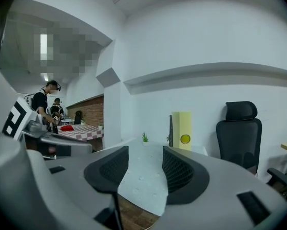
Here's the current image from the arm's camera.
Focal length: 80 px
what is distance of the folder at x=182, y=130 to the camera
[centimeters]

Around 21.6 centimeters.

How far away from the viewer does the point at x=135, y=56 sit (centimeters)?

I'd say 80.7 centimeters.

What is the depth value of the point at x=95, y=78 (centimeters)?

It's 144.7 centimeters away.

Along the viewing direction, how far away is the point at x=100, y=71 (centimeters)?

91.8 centimeters, roughly.

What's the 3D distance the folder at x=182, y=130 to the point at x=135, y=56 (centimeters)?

Looks like 98.9 centimeters.

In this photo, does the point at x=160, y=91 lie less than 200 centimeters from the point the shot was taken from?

yes

